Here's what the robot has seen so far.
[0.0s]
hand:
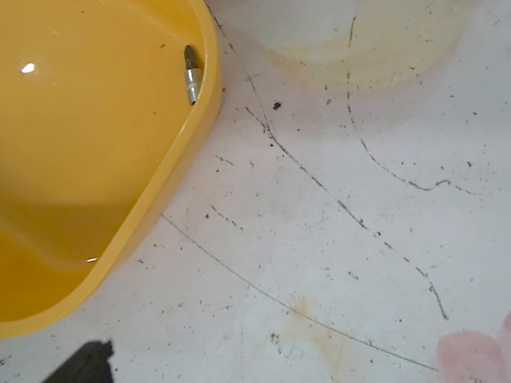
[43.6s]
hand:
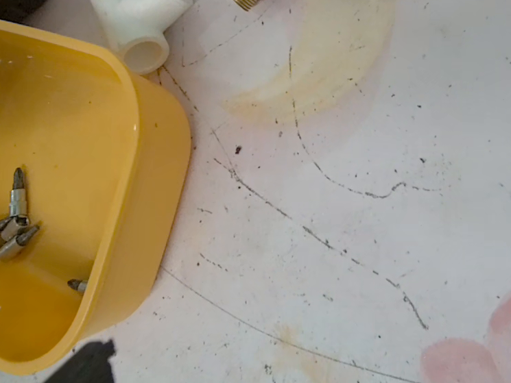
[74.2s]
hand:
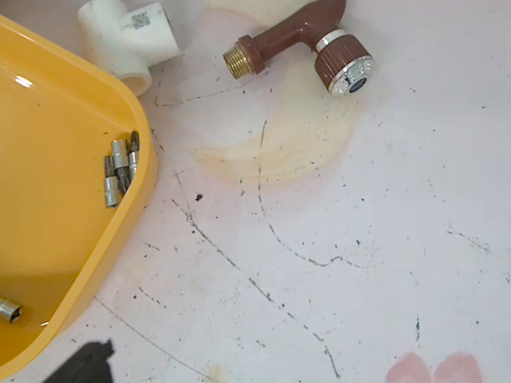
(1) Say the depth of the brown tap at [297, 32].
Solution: 32.1 centimetres.
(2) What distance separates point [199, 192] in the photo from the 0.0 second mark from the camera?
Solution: 26.8 centimetres.
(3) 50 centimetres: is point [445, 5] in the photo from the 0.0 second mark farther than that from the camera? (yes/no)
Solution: No.
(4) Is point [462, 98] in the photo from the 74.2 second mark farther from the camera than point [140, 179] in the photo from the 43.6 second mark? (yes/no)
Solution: Yes.
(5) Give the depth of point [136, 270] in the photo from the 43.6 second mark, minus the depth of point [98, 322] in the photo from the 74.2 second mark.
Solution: -4.5 centimetres.
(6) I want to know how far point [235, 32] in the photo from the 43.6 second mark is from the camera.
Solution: 29.5 centimetres.
